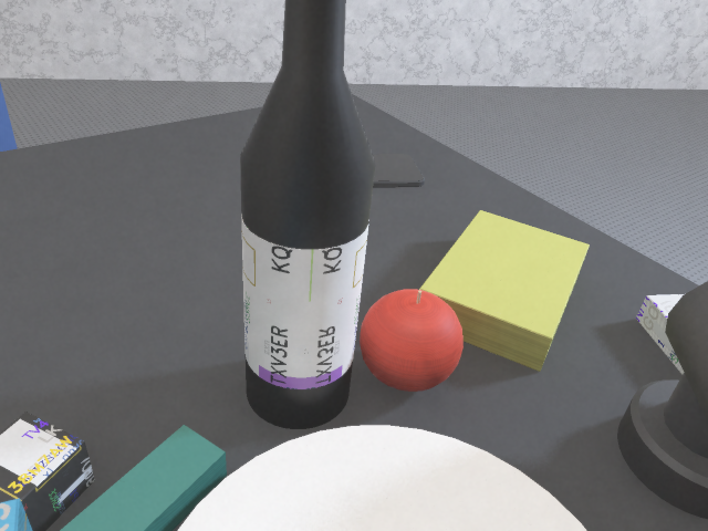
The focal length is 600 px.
Prompt: The box near <508, 285> — depth (cm)?
Response: 51.4 cm.

Prompt: distance from the spot at pixel <268, 469> to the box near <508, 285> (cm)?
Response: 25.7 cm.

Prompt: If you measured from the camera, would the spot at pixel <285, 135> or the spot at pixel <268, 469> be closer?
Response: The spot at pixel <285, 135>.

